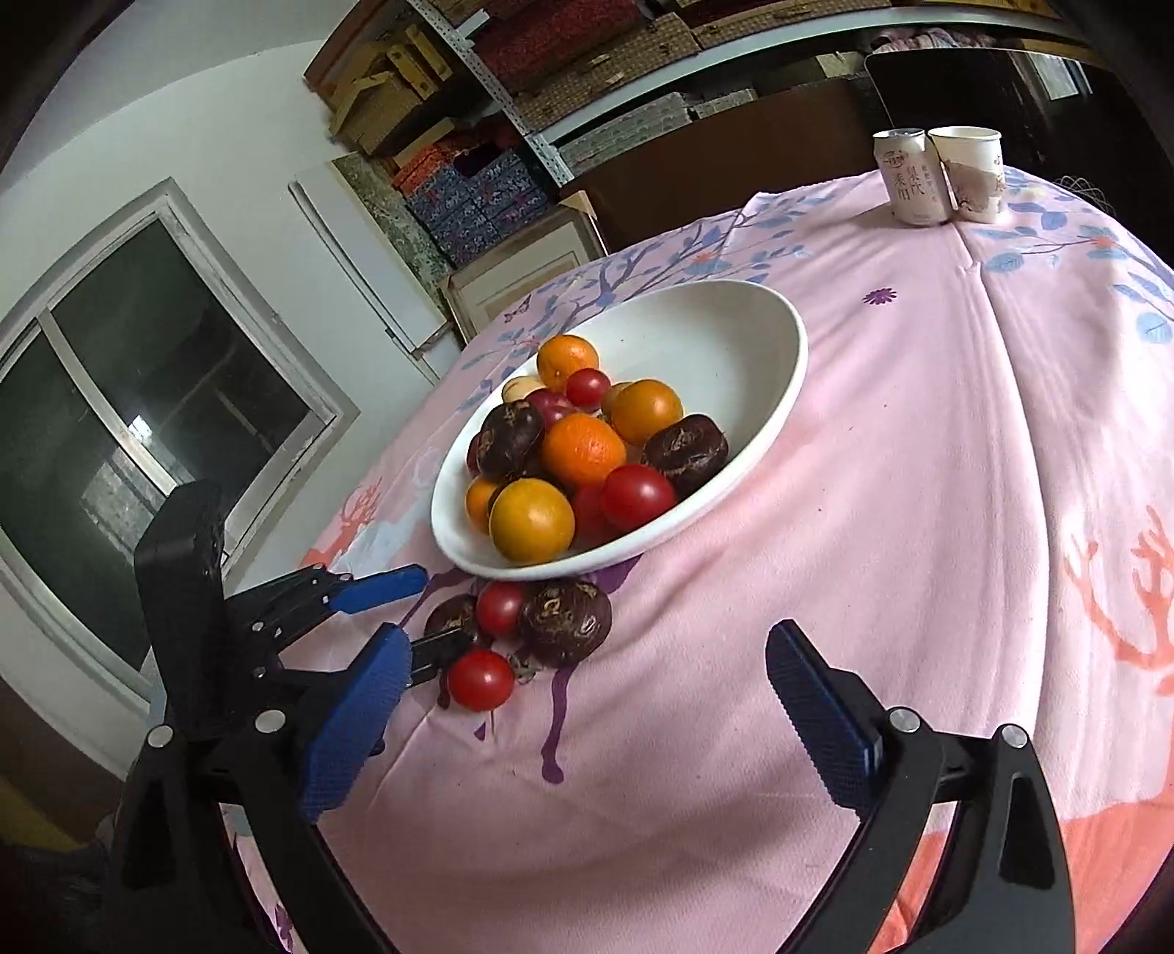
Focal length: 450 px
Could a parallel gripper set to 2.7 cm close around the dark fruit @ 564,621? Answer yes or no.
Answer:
No.
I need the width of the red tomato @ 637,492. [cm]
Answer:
Somewhere near 2.9 cm.
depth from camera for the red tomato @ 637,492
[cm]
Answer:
Approximately 17.8 cm.
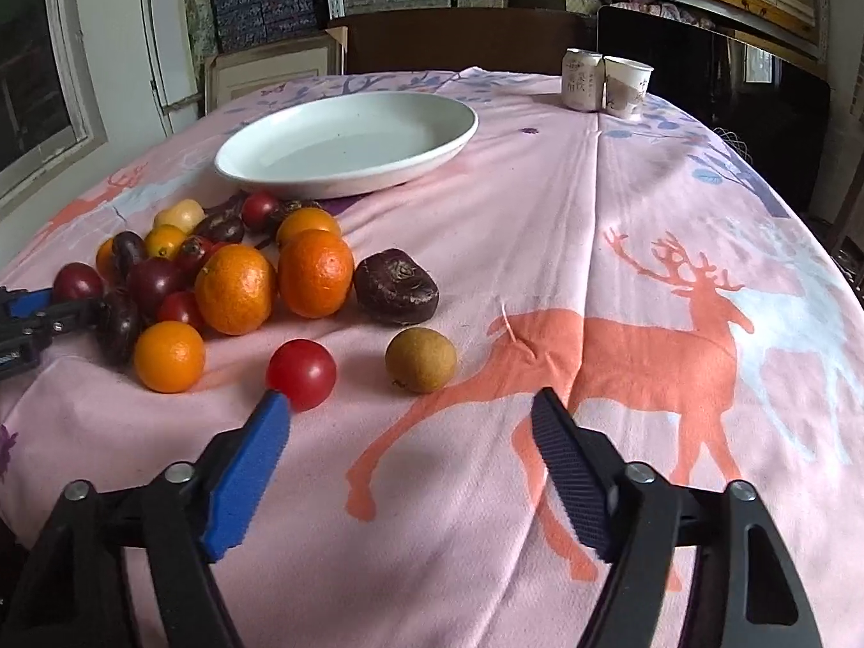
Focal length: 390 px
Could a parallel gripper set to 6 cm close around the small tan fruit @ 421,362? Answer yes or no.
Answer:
Yes.
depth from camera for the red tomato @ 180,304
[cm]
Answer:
Approximately 18.5 cm.
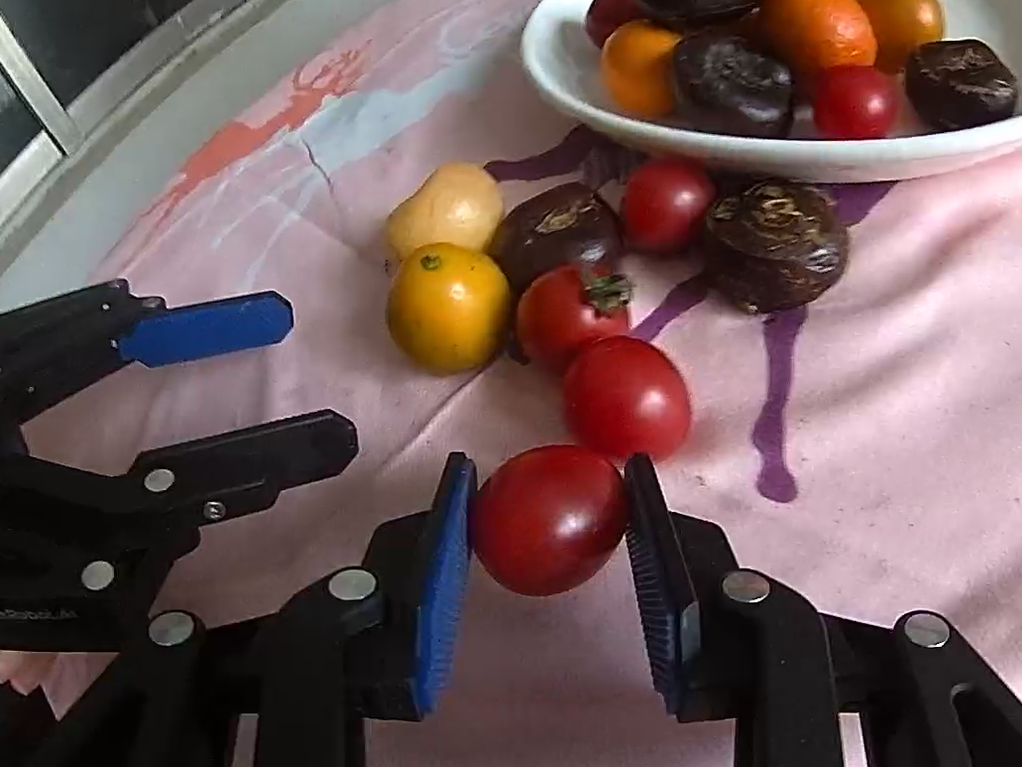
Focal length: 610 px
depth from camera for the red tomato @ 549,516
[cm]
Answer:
Approximately 10.5 cm.
